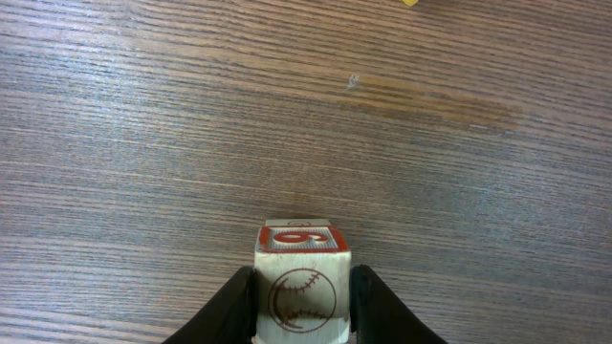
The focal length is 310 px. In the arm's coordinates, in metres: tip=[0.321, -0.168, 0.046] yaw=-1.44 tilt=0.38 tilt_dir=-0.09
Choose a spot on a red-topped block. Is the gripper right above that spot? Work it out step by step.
Red-topped block: pixel (301, 293)
Going straight down, the gripper lands at: (303, 282)
Gap right in the image: about -0.001 m
Gap up in the image: about -0.002 m
Image right, in the arm's axes = (cos(yaw), sin(yaw)) = (cos(-1.44), sin(-1.44)) = (0.130, -0.991)
Image up, in the arm's axes = (-sin(yaw), cos(yaw)) = (0.991, 0.130)
Move = gap right * image right + gap up * image up = -0.001 * (0.130, -0.991) + (-0.002) * (0.991, 0.130) = (-0.002, 0.001) m
New position = tip + move = (0.321, -0.168) + (-0.002, 0.001) = (0.319, -0.167) m
Length of the move = sqrt((-0.002)^2 + 0.001^2) = 0.002 m
Lined up (within 0.02 m)? 0.002 < 0.02, so yes
